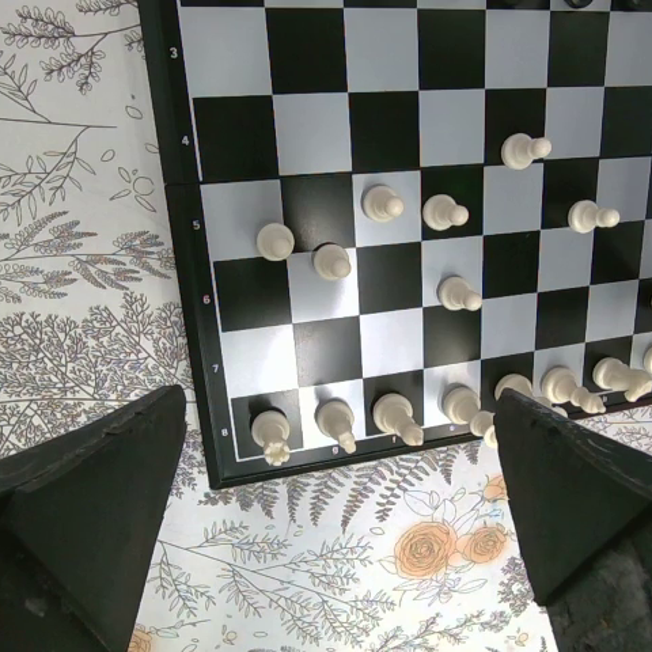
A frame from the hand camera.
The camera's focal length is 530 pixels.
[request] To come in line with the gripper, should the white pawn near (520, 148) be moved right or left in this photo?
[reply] left
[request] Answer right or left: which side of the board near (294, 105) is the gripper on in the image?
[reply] right
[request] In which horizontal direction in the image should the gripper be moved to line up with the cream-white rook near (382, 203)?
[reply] right
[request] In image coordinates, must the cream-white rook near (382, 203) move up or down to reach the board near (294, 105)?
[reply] up
